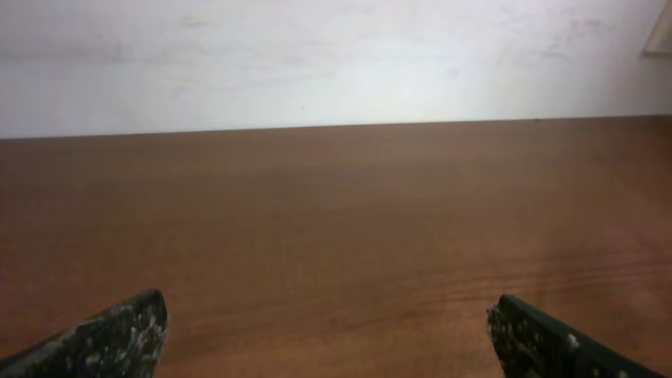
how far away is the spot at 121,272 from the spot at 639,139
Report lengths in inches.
It comes to 35.0 in.
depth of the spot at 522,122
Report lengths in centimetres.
I'd say 70.7 cm.
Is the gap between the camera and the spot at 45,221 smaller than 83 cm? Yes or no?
yes
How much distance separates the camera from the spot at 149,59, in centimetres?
51.7 cm or so.
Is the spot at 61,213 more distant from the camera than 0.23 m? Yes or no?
yes
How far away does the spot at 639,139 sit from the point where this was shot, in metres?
Close to 0.666 m.
